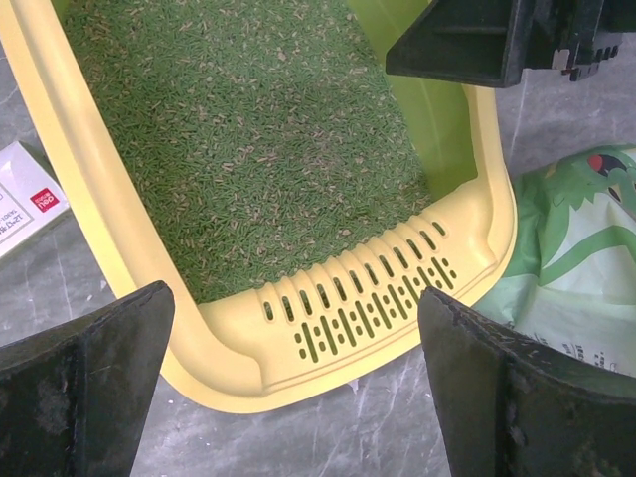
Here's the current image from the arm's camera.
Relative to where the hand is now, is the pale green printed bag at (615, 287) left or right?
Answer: right
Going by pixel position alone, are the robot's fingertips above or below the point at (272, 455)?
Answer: above
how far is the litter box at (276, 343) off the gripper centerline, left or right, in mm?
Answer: left by 15
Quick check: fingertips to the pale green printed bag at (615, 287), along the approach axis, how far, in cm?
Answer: 6.9
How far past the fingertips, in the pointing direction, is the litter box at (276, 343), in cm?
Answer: 3.5
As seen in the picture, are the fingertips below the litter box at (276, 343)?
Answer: no
